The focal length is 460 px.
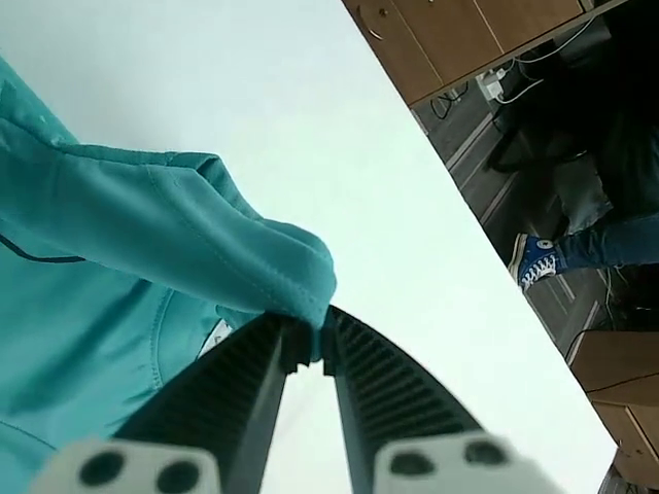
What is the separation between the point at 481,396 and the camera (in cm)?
45.0

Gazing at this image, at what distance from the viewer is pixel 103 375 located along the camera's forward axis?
0.268m

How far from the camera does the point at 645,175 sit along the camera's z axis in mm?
1373

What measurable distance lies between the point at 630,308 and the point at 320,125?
2333mm

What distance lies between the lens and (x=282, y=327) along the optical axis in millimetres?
127

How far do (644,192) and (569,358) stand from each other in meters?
0.847

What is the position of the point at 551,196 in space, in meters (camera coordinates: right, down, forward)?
(0.898, -0.218, 1.975)

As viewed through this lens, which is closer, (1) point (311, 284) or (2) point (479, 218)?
(1) point (311, 284)

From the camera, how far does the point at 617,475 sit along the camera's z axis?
2027mm

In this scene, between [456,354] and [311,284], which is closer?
[311,284]

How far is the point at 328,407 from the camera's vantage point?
1.151ft

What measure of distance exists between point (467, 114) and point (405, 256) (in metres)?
1.475

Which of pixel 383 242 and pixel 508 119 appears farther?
pixel 508 119

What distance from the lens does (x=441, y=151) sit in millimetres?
1619

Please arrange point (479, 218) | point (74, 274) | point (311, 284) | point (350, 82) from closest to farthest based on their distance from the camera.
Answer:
1. point (311, 284)
2. point (74, 274)
3. point (350, 82)
4. point (479, 218)

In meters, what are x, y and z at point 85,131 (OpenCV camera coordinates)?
(-0.154, -0.071, 0.283)

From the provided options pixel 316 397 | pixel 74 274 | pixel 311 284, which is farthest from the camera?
pixel 316 397

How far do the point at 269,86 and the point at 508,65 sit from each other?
5.635 ft

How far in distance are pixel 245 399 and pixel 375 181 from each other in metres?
0.333

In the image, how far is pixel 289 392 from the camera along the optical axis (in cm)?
33.4

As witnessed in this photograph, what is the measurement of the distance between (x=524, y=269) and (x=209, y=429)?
4.805 ft

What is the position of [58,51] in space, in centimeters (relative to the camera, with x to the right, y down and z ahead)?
(-17.0, -11.8, 28.0)

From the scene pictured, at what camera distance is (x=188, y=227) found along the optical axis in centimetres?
14.6
